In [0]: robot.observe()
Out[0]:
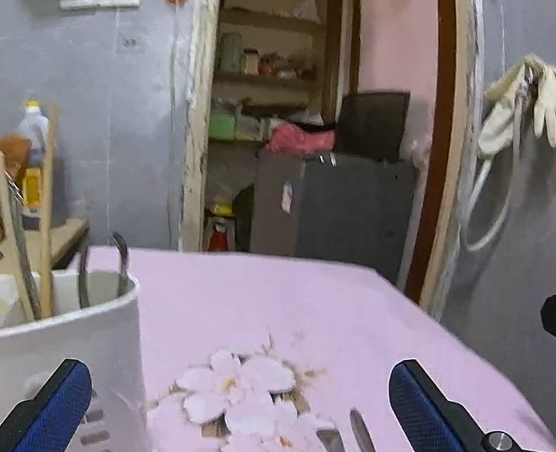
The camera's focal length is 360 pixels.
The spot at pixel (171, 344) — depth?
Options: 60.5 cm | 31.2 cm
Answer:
31.2 cm
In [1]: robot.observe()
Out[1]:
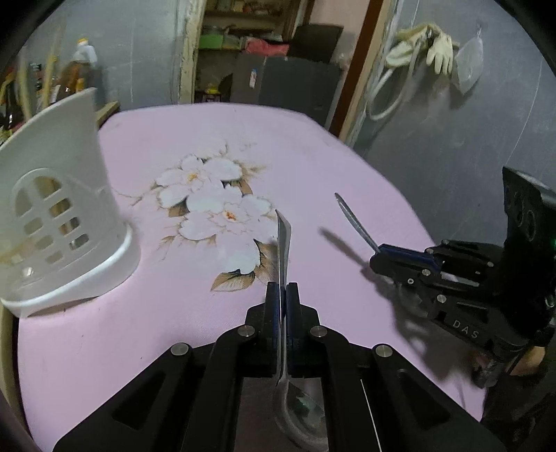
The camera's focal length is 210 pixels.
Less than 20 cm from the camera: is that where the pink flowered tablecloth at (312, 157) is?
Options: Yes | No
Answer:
No
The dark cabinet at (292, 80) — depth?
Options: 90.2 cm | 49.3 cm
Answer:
90.2 cm
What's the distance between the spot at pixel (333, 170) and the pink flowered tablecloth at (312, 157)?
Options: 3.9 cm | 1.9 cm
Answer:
3.9 cm
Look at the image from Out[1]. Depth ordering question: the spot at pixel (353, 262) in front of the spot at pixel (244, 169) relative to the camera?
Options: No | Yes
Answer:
Yes
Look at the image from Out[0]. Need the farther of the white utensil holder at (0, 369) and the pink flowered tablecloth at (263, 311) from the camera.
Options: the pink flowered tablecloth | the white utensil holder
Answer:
the pink flowered tablecloth
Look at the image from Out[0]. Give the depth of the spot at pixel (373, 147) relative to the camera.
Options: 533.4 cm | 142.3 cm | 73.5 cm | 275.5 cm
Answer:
142.3 cm
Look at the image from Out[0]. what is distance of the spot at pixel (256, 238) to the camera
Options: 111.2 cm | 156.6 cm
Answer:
156.6 cm
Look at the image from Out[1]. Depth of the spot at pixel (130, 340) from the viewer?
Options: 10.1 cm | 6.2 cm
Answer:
10.1 cm
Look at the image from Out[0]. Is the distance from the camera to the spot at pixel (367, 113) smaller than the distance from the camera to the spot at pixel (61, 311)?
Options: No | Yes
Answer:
No
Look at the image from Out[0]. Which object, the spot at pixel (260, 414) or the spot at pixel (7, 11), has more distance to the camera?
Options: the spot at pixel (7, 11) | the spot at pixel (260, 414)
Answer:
the spot at pixel (7, 11)
